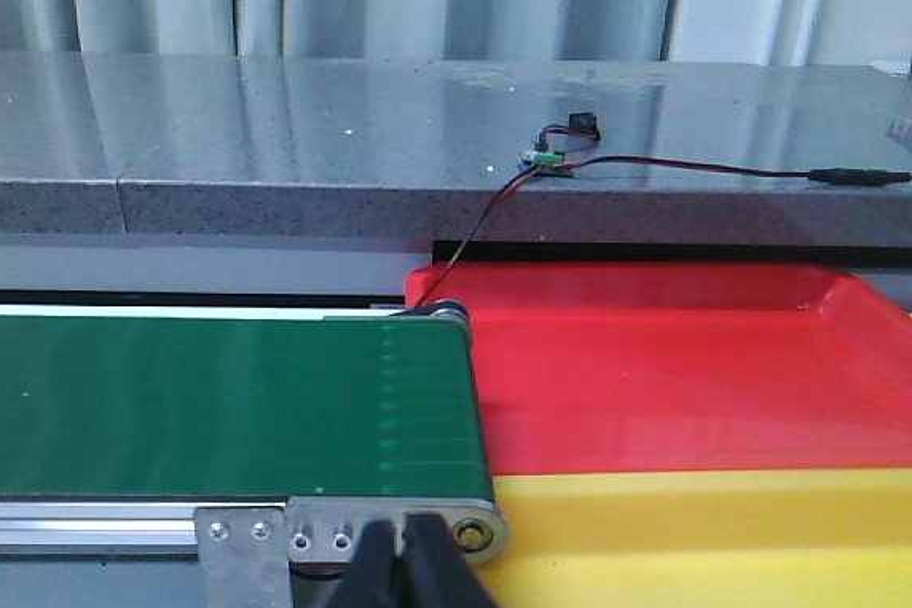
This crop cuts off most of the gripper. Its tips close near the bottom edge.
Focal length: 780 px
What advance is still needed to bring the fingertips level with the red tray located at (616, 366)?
39.0 centimetres
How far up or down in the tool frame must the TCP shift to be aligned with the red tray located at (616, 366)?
down: 11.3 centimetres
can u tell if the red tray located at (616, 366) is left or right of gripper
right
